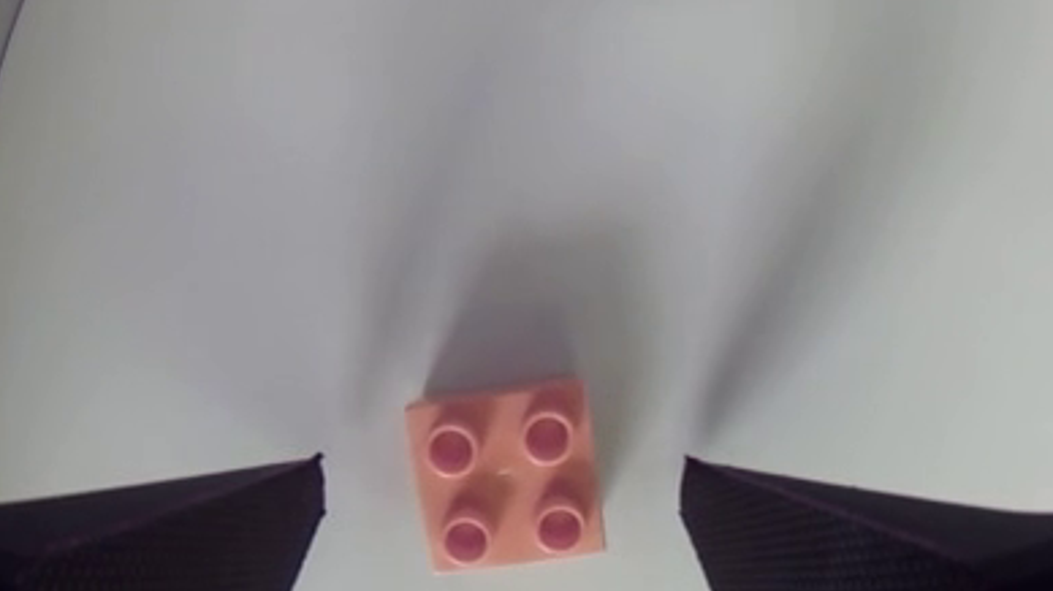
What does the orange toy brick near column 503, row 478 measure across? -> 3.1 cm
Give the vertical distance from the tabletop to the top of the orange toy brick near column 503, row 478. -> 2.1 cm
